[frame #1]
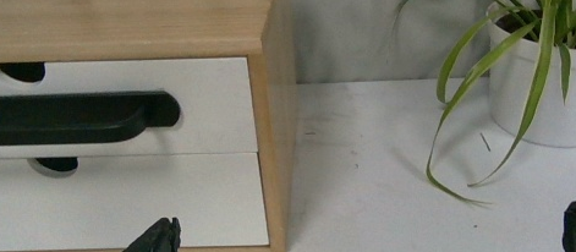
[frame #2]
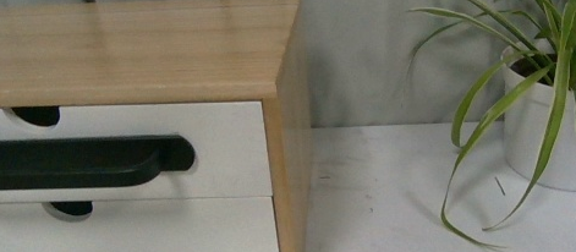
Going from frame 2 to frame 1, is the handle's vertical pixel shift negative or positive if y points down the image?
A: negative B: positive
A
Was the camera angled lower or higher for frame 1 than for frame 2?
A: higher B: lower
B
